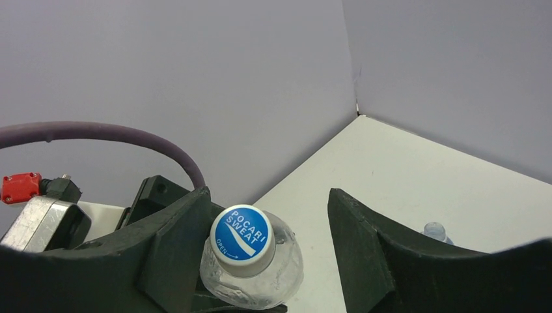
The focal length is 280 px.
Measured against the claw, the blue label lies left.
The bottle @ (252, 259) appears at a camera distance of 12.6 cm.
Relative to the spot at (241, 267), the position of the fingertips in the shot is higher.
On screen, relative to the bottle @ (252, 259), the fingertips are higher.
